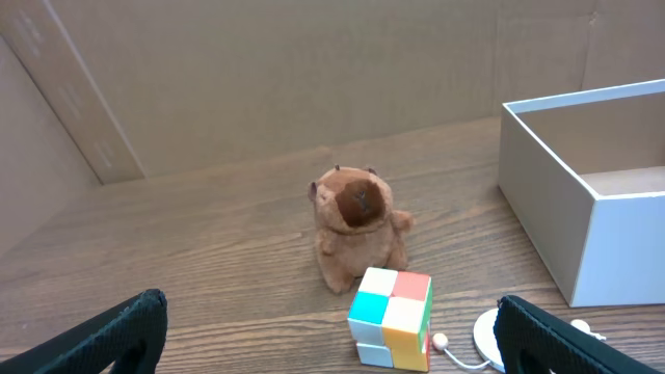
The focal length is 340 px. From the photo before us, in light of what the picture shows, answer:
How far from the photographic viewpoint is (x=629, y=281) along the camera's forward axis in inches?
9.26

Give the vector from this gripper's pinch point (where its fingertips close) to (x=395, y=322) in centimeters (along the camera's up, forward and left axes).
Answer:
(-5.4, 12.5, -4.1)

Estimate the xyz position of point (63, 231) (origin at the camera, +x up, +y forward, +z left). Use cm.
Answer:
(-7.0, 54.1, 43.8)

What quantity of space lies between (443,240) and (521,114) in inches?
6.32

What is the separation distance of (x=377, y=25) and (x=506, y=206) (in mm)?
327

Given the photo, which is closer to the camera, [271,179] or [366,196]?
[366,196]

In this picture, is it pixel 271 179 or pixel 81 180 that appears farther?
pixel 81 180

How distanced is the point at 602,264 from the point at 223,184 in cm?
50.7

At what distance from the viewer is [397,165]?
0.503m

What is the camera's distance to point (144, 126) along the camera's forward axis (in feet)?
1.973

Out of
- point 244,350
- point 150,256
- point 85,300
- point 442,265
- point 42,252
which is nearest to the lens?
point 244,350

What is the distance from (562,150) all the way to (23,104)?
0.800 m

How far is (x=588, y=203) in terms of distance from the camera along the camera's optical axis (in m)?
0.213

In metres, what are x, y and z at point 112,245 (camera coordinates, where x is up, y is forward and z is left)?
(-0.081, 0.472, 0.312)

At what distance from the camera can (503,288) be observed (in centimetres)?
28.4

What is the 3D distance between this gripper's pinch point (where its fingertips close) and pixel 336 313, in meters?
0.216

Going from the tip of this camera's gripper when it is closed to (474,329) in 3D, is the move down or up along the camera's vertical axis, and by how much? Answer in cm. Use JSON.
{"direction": "down", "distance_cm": 7.2}

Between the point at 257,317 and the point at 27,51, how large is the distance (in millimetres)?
589

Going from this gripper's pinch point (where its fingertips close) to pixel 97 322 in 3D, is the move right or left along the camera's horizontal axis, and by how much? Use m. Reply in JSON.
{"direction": "left", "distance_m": 0.050}

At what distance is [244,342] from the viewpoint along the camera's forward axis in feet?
0.953

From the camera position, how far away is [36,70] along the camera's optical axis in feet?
1.817

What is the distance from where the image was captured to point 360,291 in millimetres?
248

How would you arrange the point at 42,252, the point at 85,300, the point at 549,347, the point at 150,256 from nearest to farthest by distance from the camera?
1. the point at 549,347
2. the point at 85,300
3. the point at 150,256
4. the point at 42,252

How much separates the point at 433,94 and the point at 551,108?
0.770 ft

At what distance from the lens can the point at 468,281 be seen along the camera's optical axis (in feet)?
0.979

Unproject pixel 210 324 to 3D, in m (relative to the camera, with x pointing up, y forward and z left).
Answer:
(-0.128, 0.316, 0.116)
